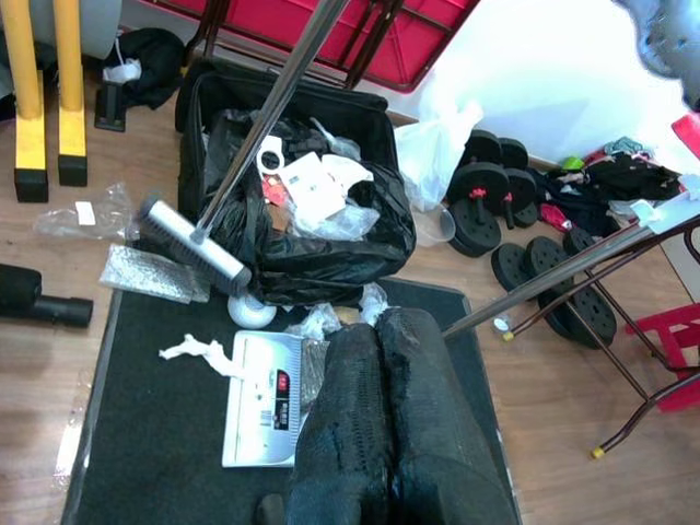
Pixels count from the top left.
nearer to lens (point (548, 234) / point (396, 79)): Point (396, 79)
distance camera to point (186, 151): 33 inches
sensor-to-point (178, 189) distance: 35 inches
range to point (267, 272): 33 inches
